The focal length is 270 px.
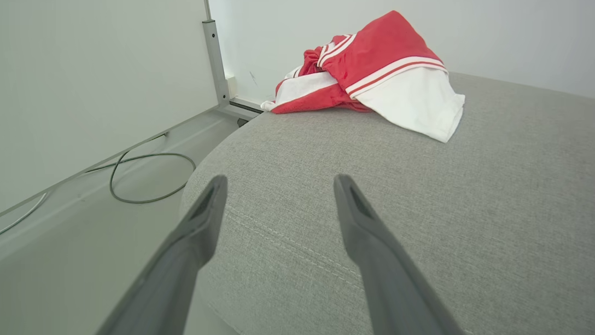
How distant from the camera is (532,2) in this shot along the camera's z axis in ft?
1.788

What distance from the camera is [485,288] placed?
196mm

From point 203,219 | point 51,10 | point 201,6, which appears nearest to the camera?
point 203,219

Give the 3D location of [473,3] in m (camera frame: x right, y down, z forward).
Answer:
(0.382, -0.356, 0.594)

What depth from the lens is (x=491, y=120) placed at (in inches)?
13.10

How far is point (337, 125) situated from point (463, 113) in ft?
0.524

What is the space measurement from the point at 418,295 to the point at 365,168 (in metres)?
0.225

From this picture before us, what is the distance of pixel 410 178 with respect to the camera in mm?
270

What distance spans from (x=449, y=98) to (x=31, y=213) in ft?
3.073

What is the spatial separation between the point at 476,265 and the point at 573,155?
0.180 metres

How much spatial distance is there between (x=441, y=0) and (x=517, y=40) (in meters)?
0.183

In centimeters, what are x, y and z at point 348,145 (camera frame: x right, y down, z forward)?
(5.8, -2.6, 31.3)

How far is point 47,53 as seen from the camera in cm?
52.8

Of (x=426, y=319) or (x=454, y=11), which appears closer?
(x=426, y=319)

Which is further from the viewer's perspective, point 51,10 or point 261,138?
point 51,10

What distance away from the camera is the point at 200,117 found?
98.3 cm

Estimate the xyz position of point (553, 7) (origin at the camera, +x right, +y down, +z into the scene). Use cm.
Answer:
(50.4, -31.5, 53.1)

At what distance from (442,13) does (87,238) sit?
3.215 ft

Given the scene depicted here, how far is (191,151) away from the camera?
2.924 ft

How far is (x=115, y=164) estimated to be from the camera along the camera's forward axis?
0.763 m

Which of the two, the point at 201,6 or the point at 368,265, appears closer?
the point at 368,265

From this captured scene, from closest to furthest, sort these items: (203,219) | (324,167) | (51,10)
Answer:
1. (203,219)
2. (324,167)
3. (51,10)

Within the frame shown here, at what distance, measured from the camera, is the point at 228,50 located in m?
1.009
